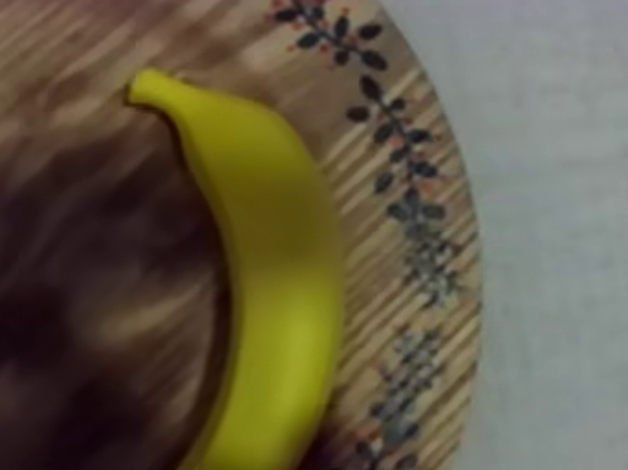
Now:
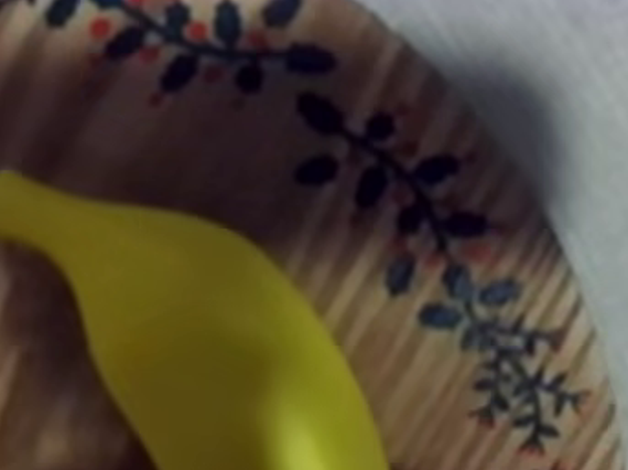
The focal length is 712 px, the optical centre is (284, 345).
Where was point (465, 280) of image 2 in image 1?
[417, 198]
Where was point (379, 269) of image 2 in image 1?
[373, 176]
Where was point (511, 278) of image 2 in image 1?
[441, 206]
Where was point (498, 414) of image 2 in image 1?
[414, 281]
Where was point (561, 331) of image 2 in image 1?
[461, 247]
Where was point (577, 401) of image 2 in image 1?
[460, 290]
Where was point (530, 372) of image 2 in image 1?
[437, 263]
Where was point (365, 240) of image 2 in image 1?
[370, 158]
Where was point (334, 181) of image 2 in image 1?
[365, 123]
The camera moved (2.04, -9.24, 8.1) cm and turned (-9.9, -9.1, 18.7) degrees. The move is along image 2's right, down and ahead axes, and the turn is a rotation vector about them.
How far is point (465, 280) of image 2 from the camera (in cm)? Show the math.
Match in image 1: (417, 198)
Lens distortion: small
With the camera's turn undone = (417, 198) rotated by (9.9, 9.1, -18.7) degrees = (466, -2)
Parallax in y = -2 - 280 = -282 px
Pixels from centre = -2 - 345 = -347 px
Depth = (focal length * move down - pixels from centre * move ahead) / parallax = (712 * (-9.24) - (-347) * 8.1) / (-282) = (-6578.88 - (-2810.7)) / (-282) = -3768.18 / (-282) = 13.4 cm
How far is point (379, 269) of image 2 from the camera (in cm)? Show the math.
Match in image 1: (373, 176)
Lens distortion: small
With the camera's turn undone = (373, 176) rotated by (9.9, 9.1, -18.7) degrees = (412, -7)
Parallax in y = -7 - 269 = -276 px
Pixels from centre = -7 - 345 = -352 px
Depth = (focal length * move down - pixels from centre * move ahead) / parallax = (712 * (-9.24) - (-352) * 8.1) / (-276) = (-6578.88 - (-2851.2)) / (-276) = -3727.68 / (-276) = 13.5 cm
